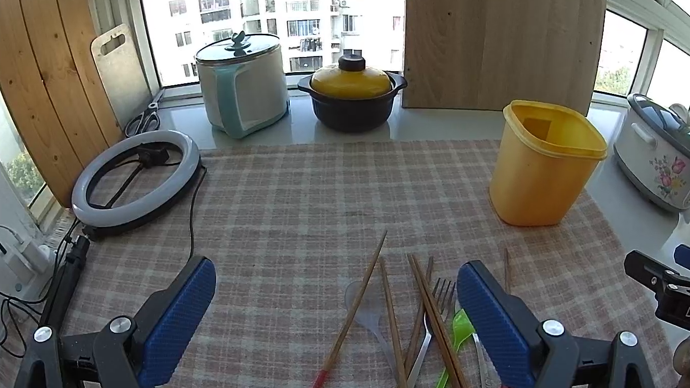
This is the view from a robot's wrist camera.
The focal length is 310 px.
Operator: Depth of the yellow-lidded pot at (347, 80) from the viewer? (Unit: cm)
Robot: 51.9cm.
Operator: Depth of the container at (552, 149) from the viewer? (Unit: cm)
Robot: 27.9cm.
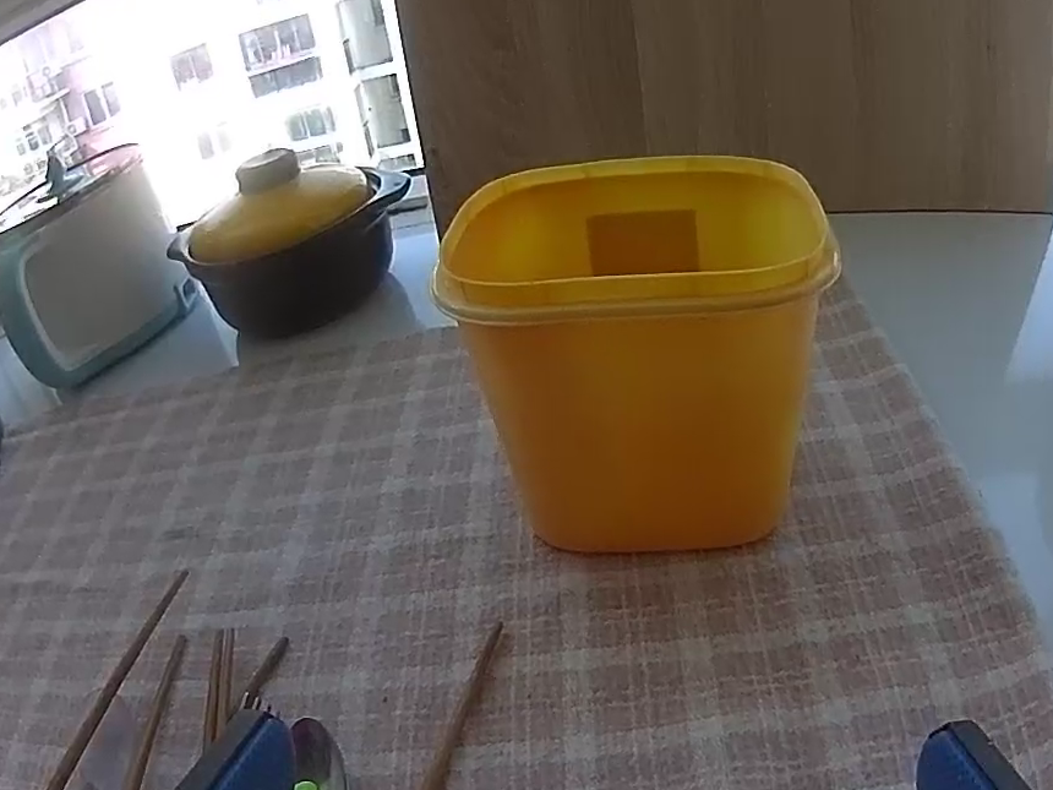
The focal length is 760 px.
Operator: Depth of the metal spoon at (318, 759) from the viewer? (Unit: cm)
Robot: 26.9cm.
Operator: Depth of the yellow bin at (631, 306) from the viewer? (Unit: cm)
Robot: 23.1cm.
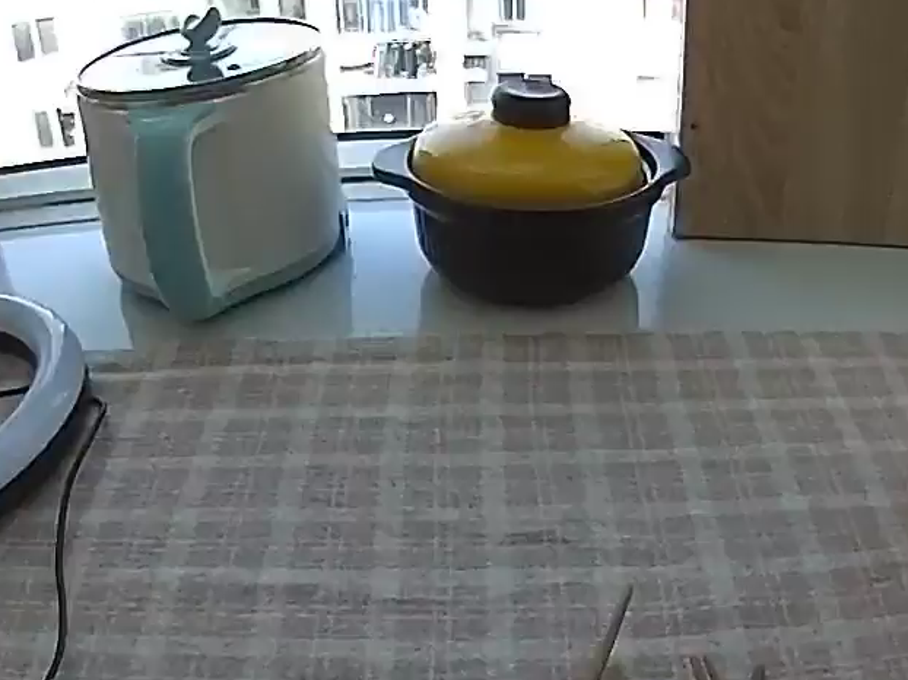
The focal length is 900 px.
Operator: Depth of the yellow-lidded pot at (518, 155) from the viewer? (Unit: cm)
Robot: 51.5cm.
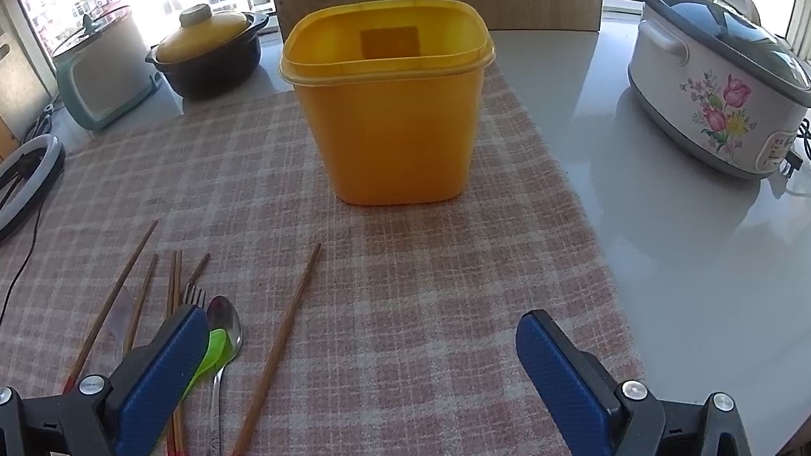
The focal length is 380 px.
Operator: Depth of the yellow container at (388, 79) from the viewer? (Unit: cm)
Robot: 21.2cm.
